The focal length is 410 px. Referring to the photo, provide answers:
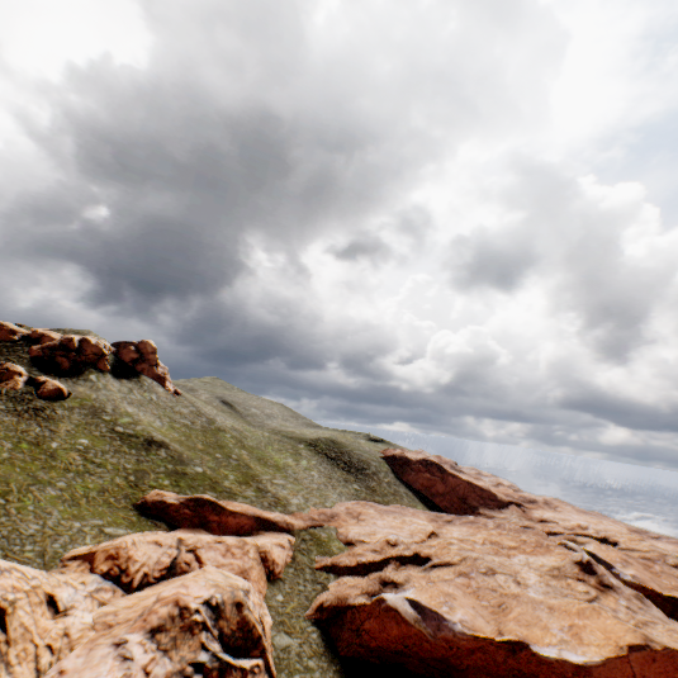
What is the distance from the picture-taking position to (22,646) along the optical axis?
24.3 metres

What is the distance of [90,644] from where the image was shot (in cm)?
2683

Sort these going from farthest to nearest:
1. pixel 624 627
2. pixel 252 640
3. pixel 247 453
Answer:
pixel 247 453 > pixel 624 627 > pixel 252 640

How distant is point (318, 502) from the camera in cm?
6062

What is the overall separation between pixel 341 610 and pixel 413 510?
1243 inches

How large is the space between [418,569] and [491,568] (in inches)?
308

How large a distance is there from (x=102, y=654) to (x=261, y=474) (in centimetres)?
3755

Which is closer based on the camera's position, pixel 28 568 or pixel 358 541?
pixel 28 568

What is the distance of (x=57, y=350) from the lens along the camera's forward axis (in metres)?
66.2

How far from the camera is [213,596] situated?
2967cm

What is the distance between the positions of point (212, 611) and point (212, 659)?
3.10 meters

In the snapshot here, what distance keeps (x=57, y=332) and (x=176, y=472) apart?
37864 millimetres

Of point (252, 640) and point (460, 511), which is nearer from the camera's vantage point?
point (252, 640)

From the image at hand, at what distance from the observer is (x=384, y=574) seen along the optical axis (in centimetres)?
3995

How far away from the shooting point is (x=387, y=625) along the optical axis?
1369 inches

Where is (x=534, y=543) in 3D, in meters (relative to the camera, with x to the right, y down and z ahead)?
(27.98, 29.06, 59.11)

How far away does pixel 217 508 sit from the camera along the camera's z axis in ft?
154

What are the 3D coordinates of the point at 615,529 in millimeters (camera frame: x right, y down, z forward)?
(52562, 35973, 77985)

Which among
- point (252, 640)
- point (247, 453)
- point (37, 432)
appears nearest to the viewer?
point (252, 640)

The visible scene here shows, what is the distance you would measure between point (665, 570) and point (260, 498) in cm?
5952

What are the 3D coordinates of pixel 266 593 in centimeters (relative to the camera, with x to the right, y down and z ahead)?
(-676, 2397, 3997)

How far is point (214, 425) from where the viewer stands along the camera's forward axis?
74.2 metres

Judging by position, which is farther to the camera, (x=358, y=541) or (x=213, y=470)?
(x=213, y=470)
